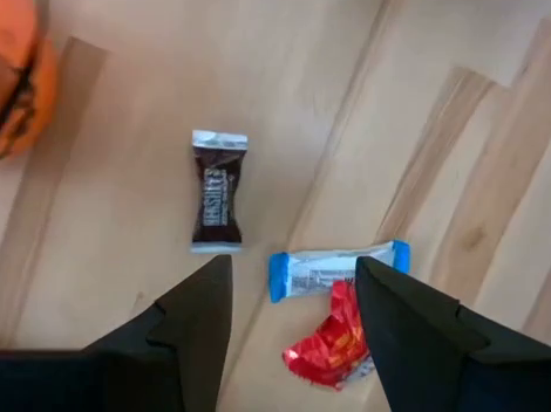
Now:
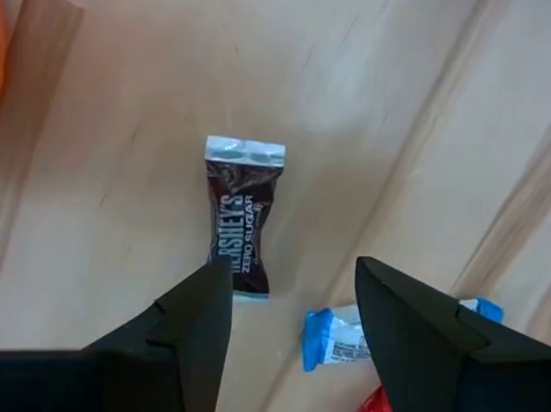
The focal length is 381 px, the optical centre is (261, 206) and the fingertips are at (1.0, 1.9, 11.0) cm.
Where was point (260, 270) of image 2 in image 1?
[235, 225]
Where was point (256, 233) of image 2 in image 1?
[230, 196]
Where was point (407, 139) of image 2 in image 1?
[332, 128]
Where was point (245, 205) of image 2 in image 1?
[221, 176]
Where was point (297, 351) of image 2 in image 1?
[266, 290]
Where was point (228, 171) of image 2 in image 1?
[208, 153]
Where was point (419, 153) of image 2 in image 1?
[341, 139]
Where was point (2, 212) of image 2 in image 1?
[45, 198]
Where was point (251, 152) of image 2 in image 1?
[223, 141]
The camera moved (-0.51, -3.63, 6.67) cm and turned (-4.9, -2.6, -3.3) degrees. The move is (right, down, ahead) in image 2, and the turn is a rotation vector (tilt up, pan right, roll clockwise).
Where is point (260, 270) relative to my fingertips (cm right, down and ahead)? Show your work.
Match in image 1: (235, 225)
Lens distortion: small
Corrected for the turn = (235, 225) rotated by (4.9, 2.6, 3.3) degrees = (252, 191)
Shift in y = 191 - 270 = -79 px
Pixels from centre = 191 - 206 = -15 px
Depth = (focal length · move down - pixels from centre · move ahead) / shift = (381 · (-3.63) - (-15) · 6.67) / (-79) = (-1383.03 - (-100.05)) / (-79) = -1282.98 / (-79) = 16.2 cm
Right of the camera = (x - centre x) · depth / focal length = (260 - 261) · 16.2 / 381 = 0.0 cm
Down from the camera = (y - centre y) · depth / focal length = (270 - 206) · 16.2 / 381 = 2.7 cm
From the fingertips = (right, down, depth) - fingertips = (0.0, 2.7, 16.2) - (1.0, 1.9, 11.0) = (-1.0, 0.8, 5.2) cm
Between the fingers? no
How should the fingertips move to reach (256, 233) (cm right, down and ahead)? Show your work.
Match in image 1: (230, 196)
Lens distortion: small
Corrected for the turn = (230, 196) rotated by (4.9, 2.6, 3.3) degrees = (249, 162)
Shift in y = 162 - 233 = -71 px
Pixels from centre = 162 - 206 = -44 px
Depth = (focal length · move down - pixels from centre · move ahead) / shift = (381 · (-3.63) - (-44) · 6.67) / (-71) = (-1383.03 - (-293.48)) / (-71) = -1089.55 / (-71) = 15.3 cm
Right of the camera = (x - centre x) · depth / focal length = (256 - 261) · 15.3 / 381 = -0.2 cm
Down from the camera = (y - centre y) · depth / focal length = (233 - 206) · 15.3 / 381 = 1.1 cm
From the fingertips = (right, down, depth) - fingertips = (-0.2, 1.1, 15.3) - (1.0, 1.9, 11.0) = (-1.2, -0.8, 4.3) cm
Between the fingers? no
